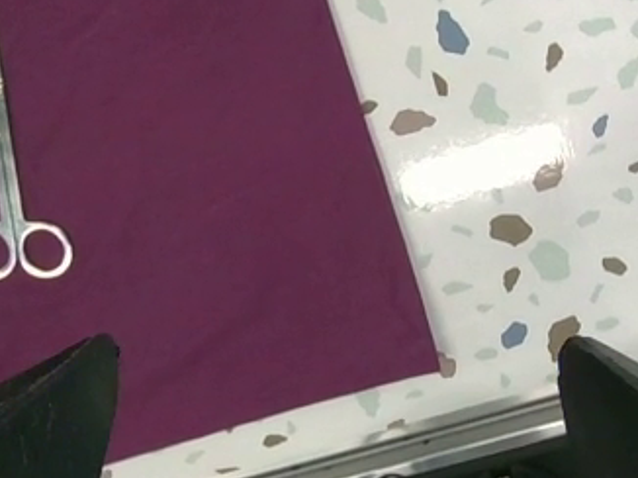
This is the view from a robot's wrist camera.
- forward reach from the fingertips to the purple cloth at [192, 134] (centimeters): 19.8
- the purple cloth left/right from fingers (centimeters; count right as positive): -7.1
